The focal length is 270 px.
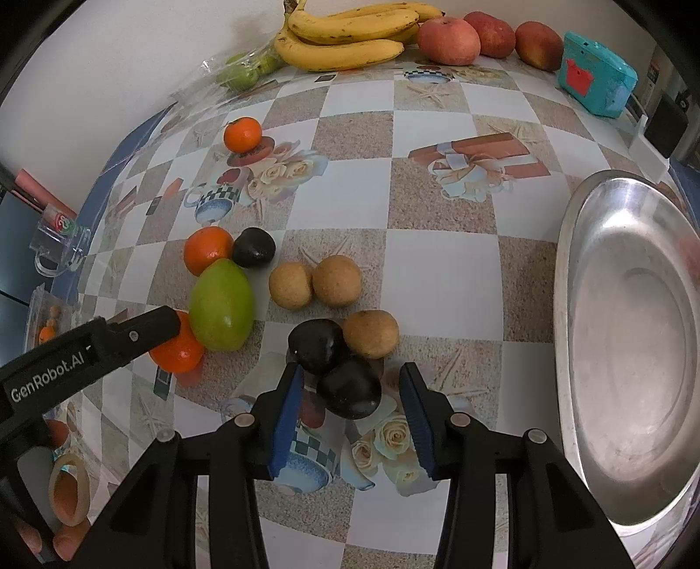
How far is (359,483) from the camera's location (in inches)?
4.51

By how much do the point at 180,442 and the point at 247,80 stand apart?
0.410 metres

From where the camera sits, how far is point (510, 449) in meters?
0.061

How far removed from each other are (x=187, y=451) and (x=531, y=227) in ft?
0.651

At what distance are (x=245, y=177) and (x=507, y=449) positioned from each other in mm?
247

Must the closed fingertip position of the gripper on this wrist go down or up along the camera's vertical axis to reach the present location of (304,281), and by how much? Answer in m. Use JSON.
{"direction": "up", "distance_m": 0.047}

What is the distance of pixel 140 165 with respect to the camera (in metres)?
0.281

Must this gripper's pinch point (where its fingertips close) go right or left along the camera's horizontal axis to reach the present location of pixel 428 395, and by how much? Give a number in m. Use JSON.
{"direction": "right", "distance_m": 0.028}

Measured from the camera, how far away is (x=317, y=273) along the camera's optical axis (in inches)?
5.28

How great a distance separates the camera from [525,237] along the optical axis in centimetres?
13.3

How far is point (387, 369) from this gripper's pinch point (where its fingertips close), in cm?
1.9

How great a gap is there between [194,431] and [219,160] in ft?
0.807

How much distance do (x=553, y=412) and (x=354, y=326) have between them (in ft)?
0.385

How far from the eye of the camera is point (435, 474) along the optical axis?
0.061 m

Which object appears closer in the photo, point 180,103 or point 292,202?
point 292,202

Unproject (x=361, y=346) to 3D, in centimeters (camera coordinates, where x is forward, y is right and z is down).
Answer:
(12.0, 0.6, 2.1)

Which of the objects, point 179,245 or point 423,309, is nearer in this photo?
point 423,309

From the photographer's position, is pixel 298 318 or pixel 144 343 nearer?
pixel 144 343

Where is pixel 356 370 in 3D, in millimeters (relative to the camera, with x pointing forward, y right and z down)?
(115, 4, 31)

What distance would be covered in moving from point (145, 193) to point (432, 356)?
1.206 feet

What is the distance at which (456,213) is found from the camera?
0.147m

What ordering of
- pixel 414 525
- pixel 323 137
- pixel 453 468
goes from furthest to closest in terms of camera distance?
pixel 323 137
pixel 414 525
pixel 453 468

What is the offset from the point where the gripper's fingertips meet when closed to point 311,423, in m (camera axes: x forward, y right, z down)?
(0.000, -0.020, 0.027)

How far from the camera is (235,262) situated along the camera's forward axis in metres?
0.154

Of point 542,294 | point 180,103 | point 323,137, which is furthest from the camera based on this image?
point 180,103

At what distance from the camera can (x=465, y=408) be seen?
11.6 centimetres

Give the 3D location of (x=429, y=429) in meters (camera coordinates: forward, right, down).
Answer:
(0.073, 0.025, 0.039)
